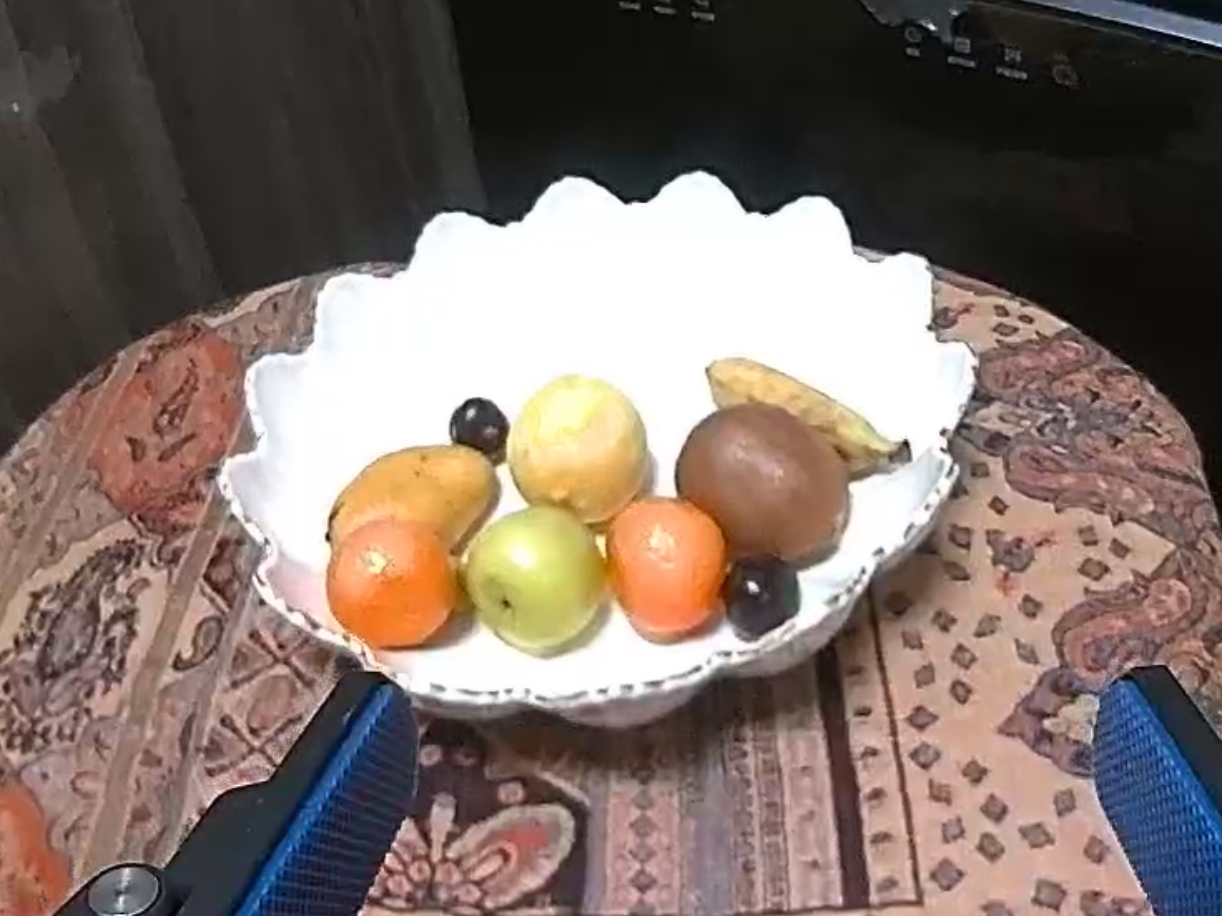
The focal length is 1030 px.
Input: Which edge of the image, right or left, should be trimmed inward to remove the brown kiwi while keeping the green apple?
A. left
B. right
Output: B.
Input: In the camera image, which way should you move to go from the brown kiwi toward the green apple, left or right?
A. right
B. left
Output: B.
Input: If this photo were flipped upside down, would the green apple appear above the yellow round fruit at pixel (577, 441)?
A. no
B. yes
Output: B.
